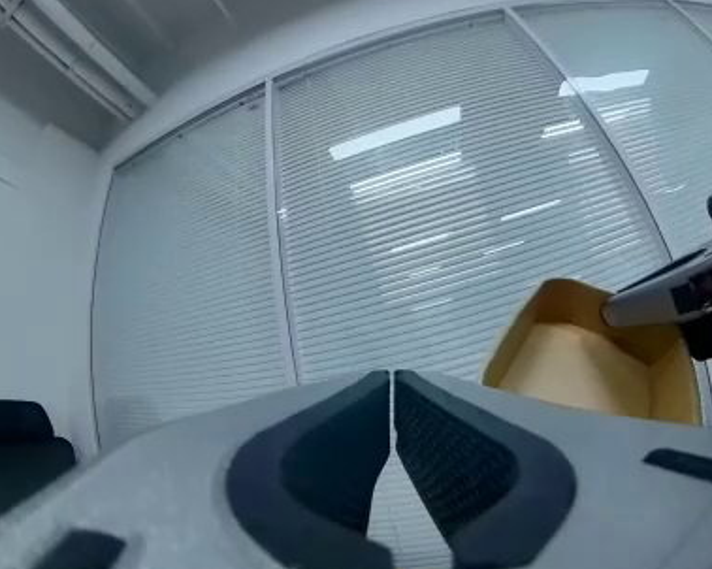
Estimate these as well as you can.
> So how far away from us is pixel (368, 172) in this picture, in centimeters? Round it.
84 centimeters
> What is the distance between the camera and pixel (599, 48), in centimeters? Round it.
64 centimeters
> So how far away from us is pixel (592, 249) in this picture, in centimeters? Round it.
61 centimeters
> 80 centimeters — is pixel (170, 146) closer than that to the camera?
no
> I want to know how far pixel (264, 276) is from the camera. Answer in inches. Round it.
35 inches
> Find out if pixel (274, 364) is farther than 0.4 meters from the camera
yes
